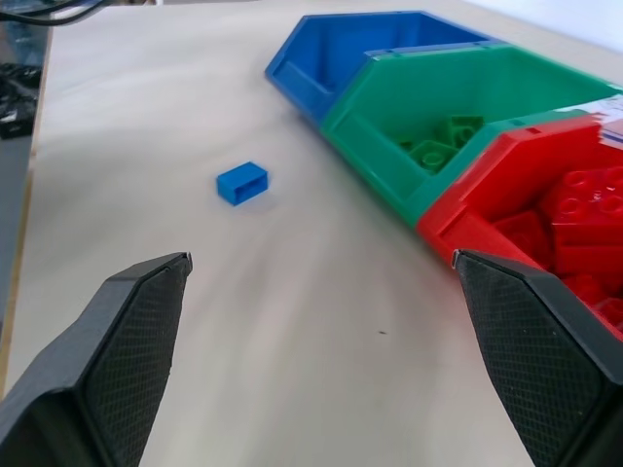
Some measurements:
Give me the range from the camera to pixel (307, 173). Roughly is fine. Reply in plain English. Pixel (307, 173) sits 0.29 metres from the camera.
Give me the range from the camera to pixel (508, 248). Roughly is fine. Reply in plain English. Pixel (508, 248) sits 0.18 metres from the camera.
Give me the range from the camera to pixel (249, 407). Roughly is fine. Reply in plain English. Pixel (249, 407) sits 0.16 metres from the camera.
